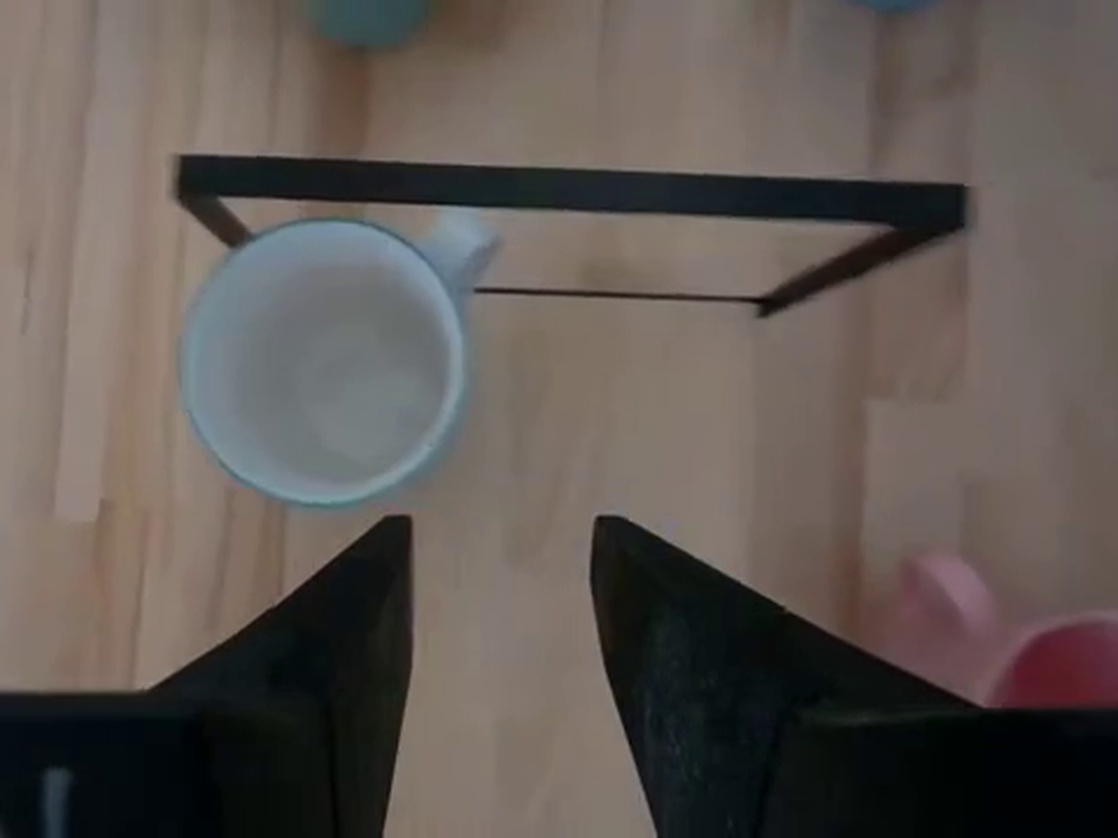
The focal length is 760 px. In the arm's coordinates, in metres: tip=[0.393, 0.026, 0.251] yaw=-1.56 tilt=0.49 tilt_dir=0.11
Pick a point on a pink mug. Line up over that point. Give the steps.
Pink mug: pixel (1091, 659)
Where the gripper would land: (502, 541)
Error right in the image ≈ 0.232 m
Error up in the image ≈ -0.048 m
Image right, in the arm's axes = (cos(yaw), sin(yaw)) = (cos(-1.56), sin(-1.56)) = (0.011, -1.000)
Image up, in the arm's axes = (-sin(yaw), cos(yaw)) = (1.000, 0.011)
Move = error right × image right + error up × image up = 0.232 × (0.011, -1.000) + (-0.048) × (1.000, 0.011) = (-0.045, -0.233) m
Goal = tip + move = (0.393, 0.026) + (-0.045, -0.233) = (0.348, -0.207) m
Length of the move = √((-0.045)² + (-0.233)²) = 0.237 m
Lined up already (within 0.02 m)? 0.237 ≥ 0.02, so no
